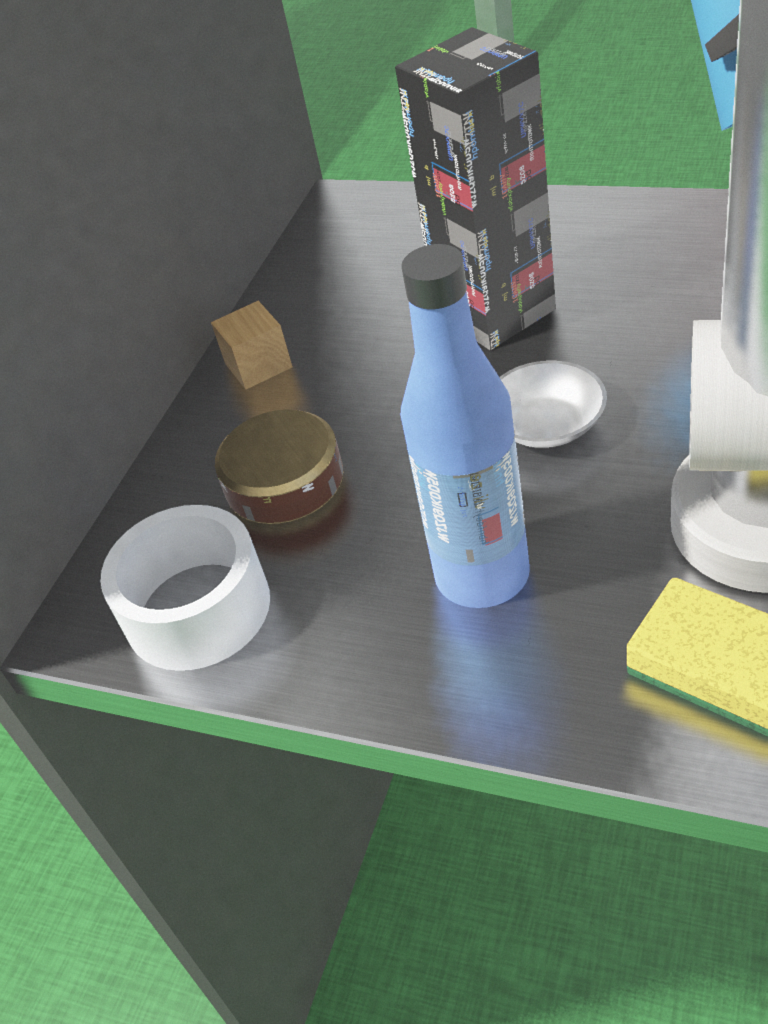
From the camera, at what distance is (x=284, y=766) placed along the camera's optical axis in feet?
3.852

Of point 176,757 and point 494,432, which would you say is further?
point 176,757

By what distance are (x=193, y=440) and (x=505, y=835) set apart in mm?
827

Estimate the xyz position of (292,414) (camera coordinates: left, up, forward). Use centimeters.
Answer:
(6.4, 6.8, 78.5)

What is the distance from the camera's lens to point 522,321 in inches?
33.74

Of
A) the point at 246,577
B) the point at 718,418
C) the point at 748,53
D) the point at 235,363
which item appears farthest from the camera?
the point at 235,363

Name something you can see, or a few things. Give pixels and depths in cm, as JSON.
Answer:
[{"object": "can", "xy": [279, 466], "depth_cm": 75.1}, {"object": "box", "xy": [483, 173], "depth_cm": 75.3}]

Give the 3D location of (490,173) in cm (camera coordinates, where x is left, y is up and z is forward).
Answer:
(-7.2, 22.9, 75.7)

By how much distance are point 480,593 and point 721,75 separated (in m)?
0.403

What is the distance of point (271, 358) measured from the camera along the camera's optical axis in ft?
2.837

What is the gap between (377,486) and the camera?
2.533 ft

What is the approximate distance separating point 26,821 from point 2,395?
1.066 metres

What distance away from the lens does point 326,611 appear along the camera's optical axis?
0.703 m

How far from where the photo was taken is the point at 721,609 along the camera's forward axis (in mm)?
622

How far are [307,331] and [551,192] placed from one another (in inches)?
10.36

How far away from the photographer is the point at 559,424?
2.553 ft

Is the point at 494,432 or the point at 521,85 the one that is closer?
the point at 494,432

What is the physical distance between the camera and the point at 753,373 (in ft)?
1.874
